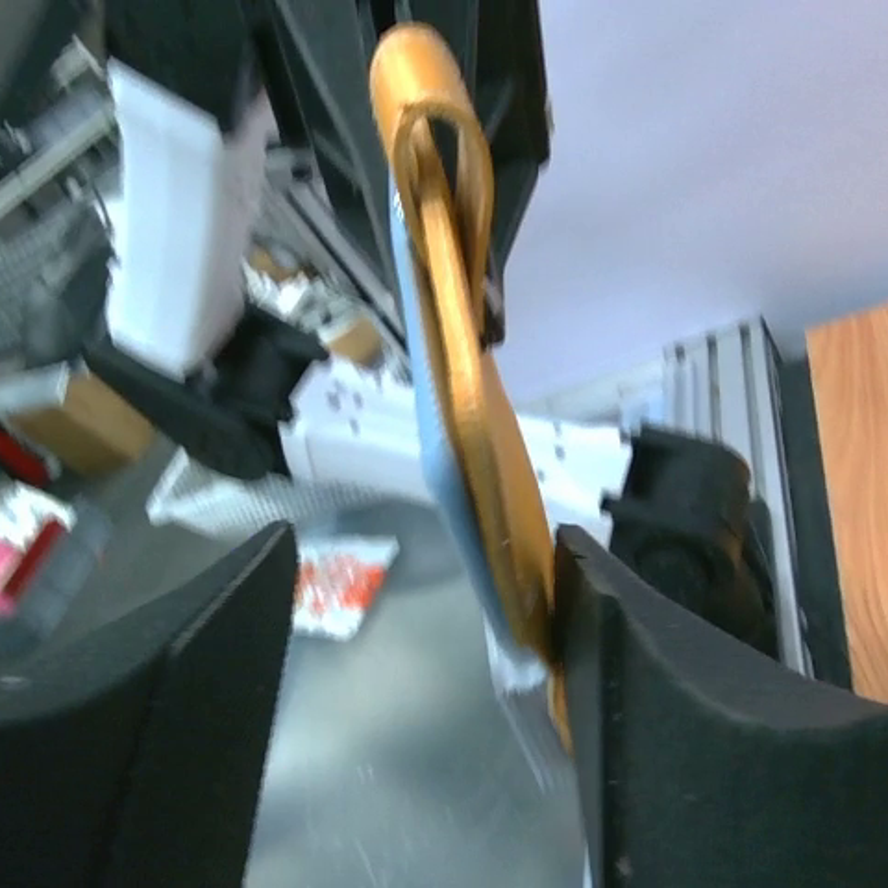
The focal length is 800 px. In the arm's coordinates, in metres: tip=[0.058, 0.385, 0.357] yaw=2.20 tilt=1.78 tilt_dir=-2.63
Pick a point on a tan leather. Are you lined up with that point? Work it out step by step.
Tan leather: at (467, 374)
Spot straight below the gripper: below the picture
Gap right in the picture ≈ 0.027 m
Gap up in the picture ≈ -0.005 m, after correcting for the viewing angle (in raw pixels, the point is above the landing spot)
Picture right, in the arm's axes = (cos(yaw), sin(yaw)) = (cos(2.20), sin(2.20)) = (-0.589, 0.808)
Picture up, in the arm's axes = (-sin(yaw), cos(yaw)) = (-0.808, -0.589)
Move = gap right * picture right + gap up * picture up = 0.027 * (-0.589, 0.808) + (-0.005) * (-0.808, -0.589) = (-0.012, 0.025) m
Target = tip + move = (0.058, 0.385) + (-0.012, 0.025) = (0.046, 0.410) m
Length of the move = sqrt((-0.012)^2 + 0.025^2) = 0.028 m
Lined up (within 0.02 m)? 0.028 >= 0.02, so no
